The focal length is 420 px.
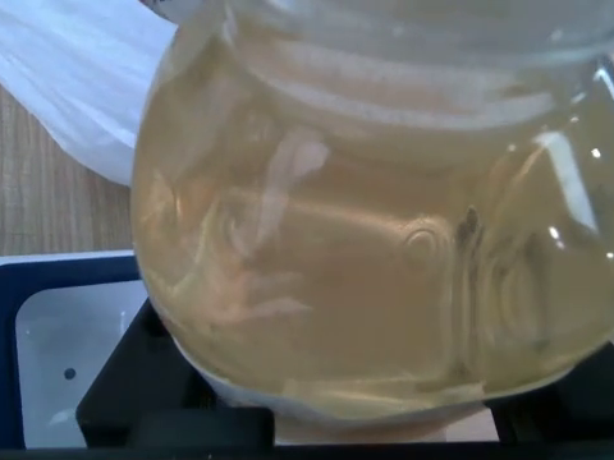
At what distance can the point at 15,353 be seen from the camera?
0.470 ft

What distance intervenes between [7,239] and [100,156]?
6.1 cm

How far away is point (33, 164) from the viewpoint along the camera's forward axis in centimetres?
22.6

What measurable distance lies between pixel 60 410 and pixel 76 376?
0.50 inches

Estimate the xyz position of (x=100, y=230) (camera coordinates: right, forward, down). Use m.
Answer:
(-0.120, 0.240, 0.000)

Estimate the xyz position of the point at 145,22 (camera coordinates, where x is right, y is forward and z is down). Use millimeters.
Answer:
(-65, 166, -84)

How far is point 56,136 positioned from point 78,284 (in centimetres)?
9.7

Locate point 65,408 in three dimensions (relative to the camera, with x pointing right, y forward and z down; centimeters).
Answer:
(-8.5, 14.5, 6.3)

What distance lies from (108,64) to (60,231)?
0.105 m

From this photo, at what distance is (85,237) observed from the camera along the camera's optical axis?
0.233 m

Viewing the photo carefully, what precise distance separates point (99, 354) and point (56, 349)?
15 mm

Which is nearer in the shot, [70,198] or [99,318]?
[99,318]

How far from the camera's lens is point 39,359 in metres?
0.148

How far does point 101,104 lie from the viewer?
0.176 metres

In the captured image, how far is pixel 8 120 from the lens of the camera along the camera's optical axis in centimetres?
22.3

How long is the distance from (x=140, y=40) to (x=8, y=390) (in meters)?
0.139

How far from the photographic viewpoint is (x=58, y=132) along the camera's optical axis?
209 millimetres

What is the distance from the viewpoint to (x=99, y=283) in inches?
6.66

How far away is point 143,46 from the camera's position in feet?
0.556
